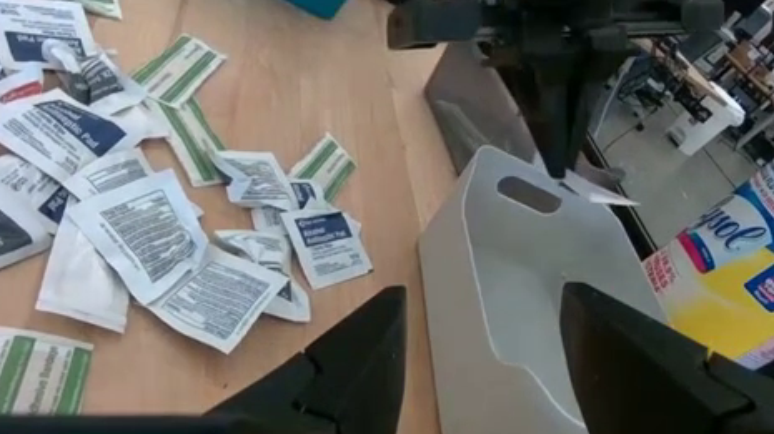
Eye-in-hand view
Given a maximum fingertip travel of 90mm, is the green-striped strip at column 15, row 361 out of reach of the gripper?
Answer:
yes
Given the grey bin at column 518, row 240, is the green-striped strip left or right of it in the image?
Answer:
left
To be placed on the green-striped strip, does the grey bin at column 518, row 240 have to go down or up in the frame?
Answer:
down
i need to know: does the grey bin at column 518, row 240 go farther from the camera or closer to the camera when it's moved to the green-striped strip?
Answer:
closer
